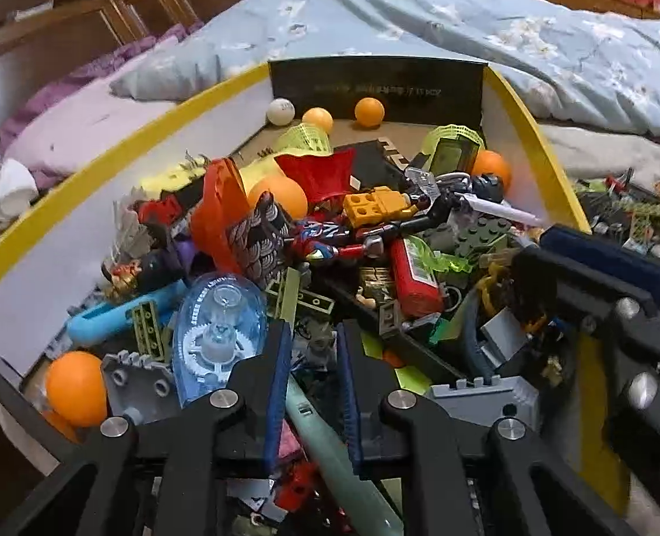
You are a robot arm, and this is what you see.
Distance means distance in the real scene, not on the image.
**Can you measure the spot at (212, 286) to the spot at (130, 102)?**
Approximately 25 inches.

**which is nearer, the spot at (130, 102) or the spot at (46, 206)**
The spot at (46, 206).

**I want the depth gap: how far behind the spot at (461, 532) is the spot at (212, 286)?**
Approximately 4 inches.

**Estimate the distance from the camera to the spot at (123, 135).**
Approximately 19 inches.

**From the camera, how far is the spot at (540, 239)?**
Approximately 5 inches.

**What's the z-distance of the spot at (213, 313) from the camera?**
Approximately 5 inches.

